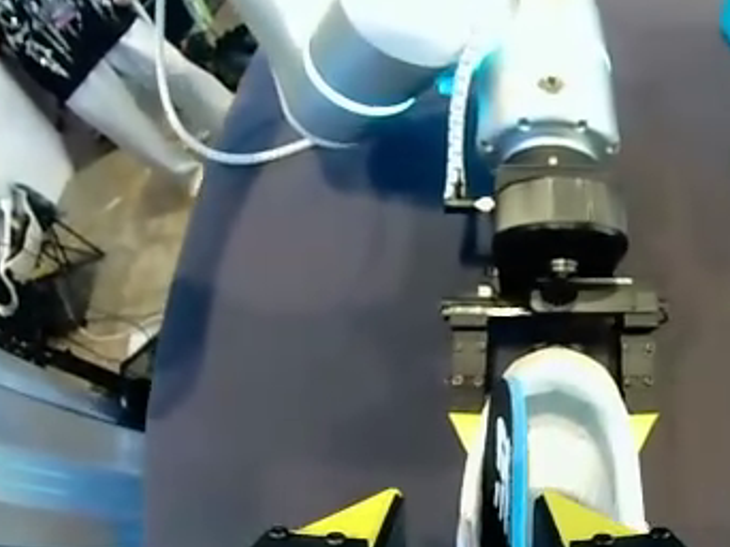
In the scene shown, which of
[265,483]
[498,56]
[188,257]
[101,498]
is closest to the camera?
[498,56]

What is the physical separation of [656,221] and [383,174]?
9.59 inches

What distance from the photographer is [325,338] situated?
0.35 metres

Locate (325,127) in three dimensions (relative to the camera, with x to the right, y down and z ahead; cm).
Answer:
(-3.5, -11.6, 34.5)

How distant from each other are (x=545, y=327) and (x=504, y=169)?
0.11 m

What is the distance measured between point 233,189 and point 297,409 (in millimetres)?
266

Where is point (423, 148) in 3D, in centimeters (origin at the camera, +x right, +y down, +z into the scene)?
(5.1, -11.8, 41.2)

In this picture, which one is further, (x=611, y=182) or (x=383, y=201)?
(x=383, y=201)

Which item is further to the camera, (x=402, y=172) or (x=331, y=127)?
(x=402, y=172)

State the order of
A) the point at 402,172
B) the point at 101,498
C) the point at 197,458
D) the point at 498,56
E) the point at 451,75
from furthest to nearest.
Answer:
1. the point at 101,498
2. the point at 402,172
3. the point at 197,458
4. the point at 451,75
5. the point at 498,56

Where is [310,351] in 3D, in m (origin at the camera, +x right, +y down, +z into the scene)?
(-0.045, 0.061, 0.355)

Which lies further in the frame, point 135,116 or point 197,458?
point 135,116

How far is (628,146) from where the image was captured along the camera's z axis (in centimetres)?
33.7

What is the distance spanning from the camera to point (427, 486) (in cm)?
27.5

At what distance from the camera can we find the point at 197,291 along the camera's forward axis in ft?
1.43

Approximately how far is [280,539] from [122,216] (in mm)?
2310

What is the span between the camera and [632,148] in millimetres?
335

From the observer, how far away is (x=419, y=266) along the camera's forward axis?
0.35m

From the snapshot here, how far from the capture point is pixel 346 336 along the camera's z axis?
1.145 ft

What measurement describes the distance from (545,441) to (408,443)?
101mm

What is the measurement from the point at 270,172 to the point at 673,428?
0.44m

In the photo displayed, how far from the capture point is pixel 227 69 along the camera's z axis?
6.791 ft

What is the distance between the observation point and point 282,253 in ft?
1.36
